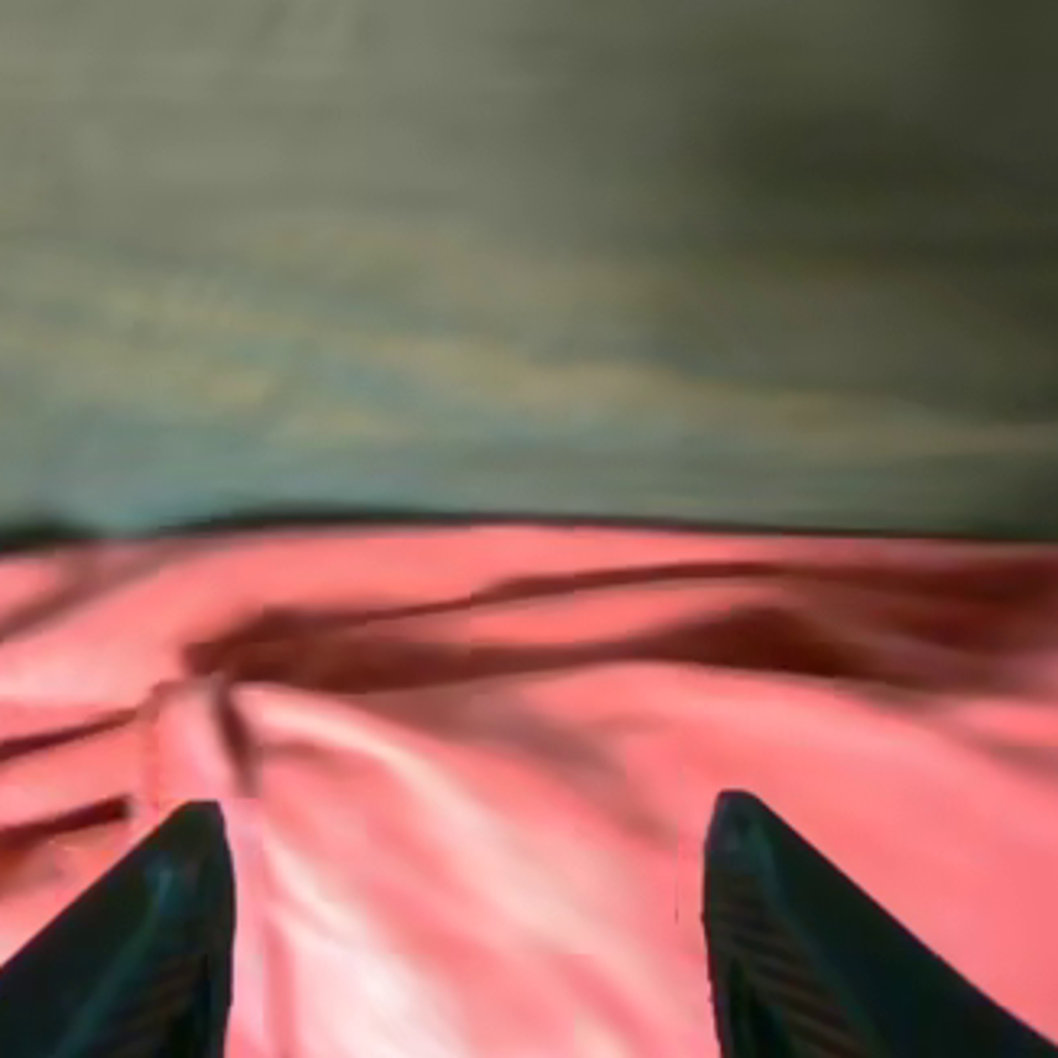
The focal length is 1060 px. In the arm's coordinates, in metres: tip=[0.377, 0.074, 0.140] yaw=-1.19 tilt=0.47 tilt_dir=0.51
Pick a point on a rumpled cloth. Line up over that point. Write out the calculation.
Rumpled cloth: pixel (410, 696)
Going straight down, the gripper lands at: (506, 673)
Error right in the image ≈ -0.022 m
Error up in the image ≈ -0.005 m
Image right, in the arm's axes = (cos(yaw), sin(yaw)) = (cos(-1.19), sin(-1.19)) = (0.372, -0.928)
Image up, in the arm's axes = (-sin(yaw), cos(yaw)) = (0.928, 0.372)
Move = error right × image right + error up × image up = -0.022 × (0.372, -0.928) + (-0.005) × (0.928, 0.372) = (-0.013, 0.019) m
Goal = tip + move = (0.377, 0.074) + (-0.013, 0.019) = (0.364, 0.093) m
Distance to move = √((-0.013)² + 0.019²) = 0.023 m
Lined up before the move (within 0.02 m)? 0.023 ≥ 0.02, so no
